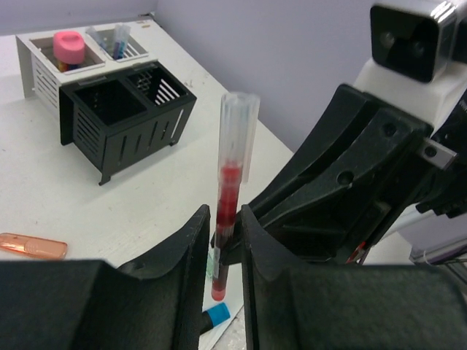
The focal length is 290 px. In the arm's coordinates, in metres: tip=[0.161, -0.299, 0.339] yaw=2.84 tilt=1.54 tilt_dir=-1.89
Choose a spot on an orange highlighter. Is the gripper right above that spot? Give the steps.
Orange highlighter: at (41, 248)
Spot straight below the gripper: (222, 224)
Offset right in the picture ≈ -0.140 m
Offset up in the picture ≈ 0.096 m (measured parallel to the ground, though from here the point appears below the landing spot)
Picture right, in the arm's axes = (cos(yaw), sin(yaw)) = (cos(2.84), sin(2.84)) = (-0.955, 0.297)
Picture up, in the arm's axes = (-sin(yaw), cos(yaw)) = (-0.297, -0.955)
Move = offset right * picture right + offset up * picture up = -0.140 * (-0.955, 0.297) + 0.096 * (-0.297, -0.955) = (0.105, -0.133) m
New position = tip + move = (0.161, -0.299) + (0.105, -0.133) = (0.266, -0.432) m
Distance to move = sqrt(0.105^2 + (-0.133)^2) = 0.169 m
Lined up (within 0.02 m)? 0.169 >= 0.02, so no
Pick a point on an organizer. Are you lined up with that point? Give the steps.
Organizer: at (143, 107)
Spot straight below the gripper: (222, 224)
Offset right in the picture ≈ -0.065 m
Offset up in the picture ≈ 0.298 m
Picture right, in the arm's axes = (cos(yaw), sin(yaw)) = (cos(2.84), sin(2.84)) = (-0.955, 0.297)
Picture up, in the arm's axes = (-sin(yaw), cos(yaw)) = (-0.297, -0.955)
Move = offset right * picture right + offset up * picture up = -0.065 * (-0.955, 0.297) + 0.298 * (-0.297, -0.955) = (-0.026, -0.304) m
New position = tip + move = (0.161, -0.299) + (-0.026, -0.304) = (0.135, -0.603) m
Distance to move = sqrt((-0.026)^2 + (-0.304)^2) = 0.305 m
Lined up (within 0.02 m)? 0.305 >= 0.02, so no
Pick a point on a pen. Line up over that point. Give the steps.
Pen: at (238, 107)
Spot straight below the gripper: (222, 224)
Offset right in the picture ≈ -0.019 m (measured parallel to the ground, though from here the point appears right of the landing spot)
Offset up in the picture ≈ 0.011 m
Picture right, in the arm's axes = (cos(yaw), sin(yaw)) = (cos(2.84), sin(2.84)) = (-0.955, 0.297)
Picture up, in the arm's axes = (-sin(yaw), cos(yaw)) = (-0.297, -0.955)
Move = offset right * picture right + offset up * picture up = -0.019 * (-0.955, 0.297) + 0.011 * (-0.297, -0.955) = (0.015, -0.016) m
New position = tip + move = (0.161, -0.299) + (0.015, -0.016) = (0.176, -0.315) m
Distance to move = sqrt(0.015^2 + (-0.016)^2) = 0.022 m
Lined up before the move (within 0.02 m)? 0.022 >= 0.02, so no
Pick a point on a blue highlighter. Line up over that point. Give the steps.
Blue highlighter: at (217, 313)
Spot straight below the gripper: (222, 224)
Offset right in the picture ≈ 0.120 m
Offset up in the picture ≈ 0.038 m (measured parallel to the ground, though from here the point appears below the landing spot)
Picture right, in the arm's axes = (cos(yaw), sin(yaw)) = (cos(2.84), sin(2.84)) = (-0.955, 0.297)
Picture up, in the arm's axes = (-sin(yaw), cos(yaw)) = (-0.297, -0.955)
Move = offset right * picture right + offset up * picture up = 0.120 * (-0.955, 0.297) + 0.038 * (-0.297, -0.955) = (-0.126, -0.001) m
New position = tip + move = (0.161, -0.299) + (-0.126, -0.001) = (0.035, -0.300) m
Distance to move = sqrt((-0.126)^2 + (-0.001)^2) = 0.126 m
Lined up before the move (within 0.02 m)? 0.126 >= 0.02, so no
